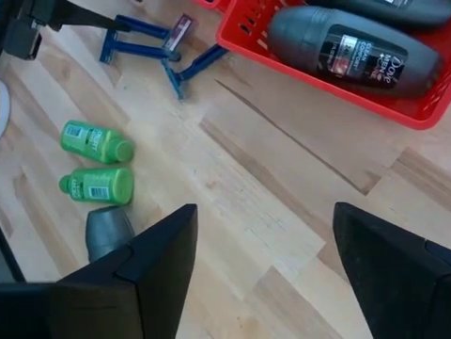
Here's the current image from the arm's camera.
> Where is the black bottle at <326, 41> vertically relative to where my hand is pointing, in the wrist camera image? Measure in centimeters. Reply in plain English.
The gripper's vertical error to the black bottle at <326, 41>, expressed in its own frame, is 6.3 cm up.
> how far do the fingers have to go forward to get to the black bottle at <326, 41>
Measure in centimeters. Reply in plain English.
Looking down the gripper's axis, the fingertips are behind the black bottle at <326, 41> by 11.2 cm.
> How far ahead along the tool axis is the green bottle at <97, 142> from the TCP? Measure in centimeters. Reply in plain English.
Measured along the approach axis, the fingertips are short of the green bottle at <97, 142> by 21.0 cm.
> how much left or right till im lined up with the green bottle at <97, 142>
Measure in centimeters. Reply in plain English.
The side offset from the fingertips to the green bottle at <97, 142> works out to 16.2 cm left.
